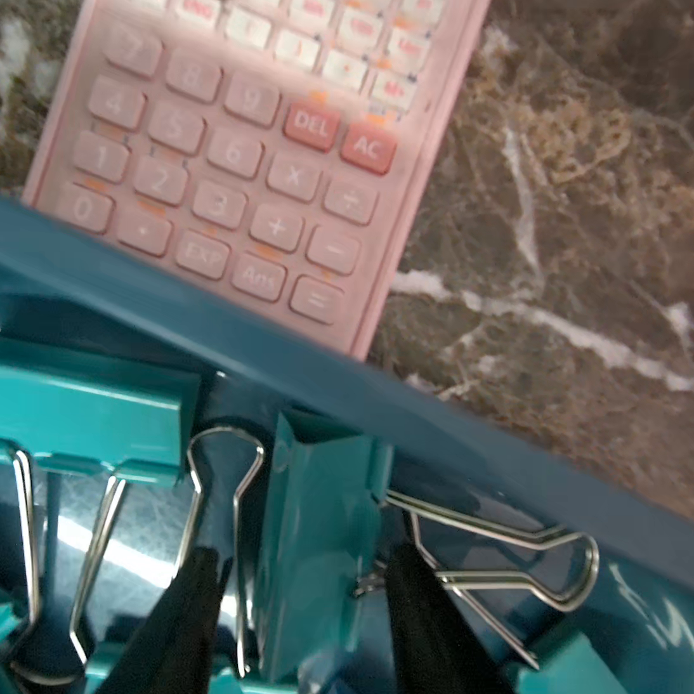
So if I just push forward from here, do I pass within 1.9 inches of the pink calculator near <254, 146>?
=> no
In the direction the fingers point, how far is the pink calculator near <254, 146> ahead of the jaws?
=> roughly 1.3 inches
